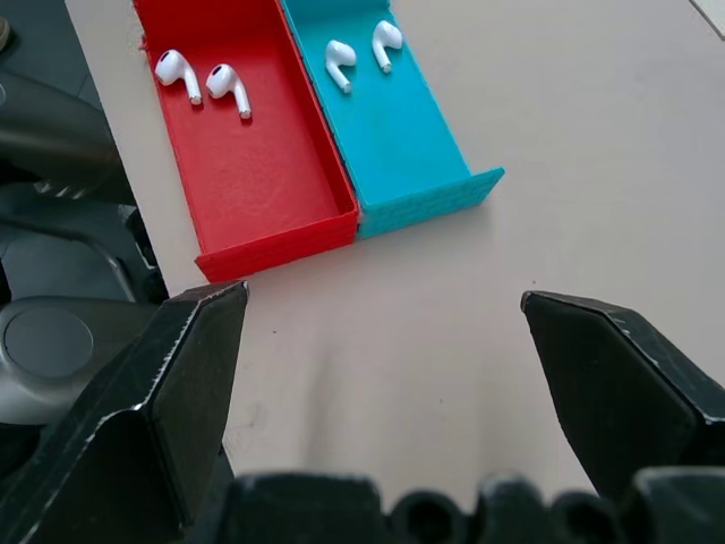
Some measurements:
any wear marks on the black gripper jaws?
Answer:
Yes, the edges of the left jaw show pale scuffs where the black finish looks worn.
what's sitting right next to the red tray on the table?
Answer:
A blue tray is right up against its right side.
Distance of the spot at pixel 309,384 relative to the earbuds at 220,81?
Answer:
around 16.3cm
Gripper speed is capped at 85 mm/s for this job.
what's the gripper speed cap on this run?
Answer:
85 mm/s
For the spot at pixel 552,350 and the spot at pixel 506,275, which is farther from the camera?
Answer:
the spot at pixel 506,275
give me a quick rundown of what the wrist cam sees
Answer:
A pale tabletop with a red tray and a blue tray side by side near the top, each holding two white earbuds. Two black gripper jaws are open in the foreground with nothing between them. Dark and grey equipment is visible off the table's left edge.
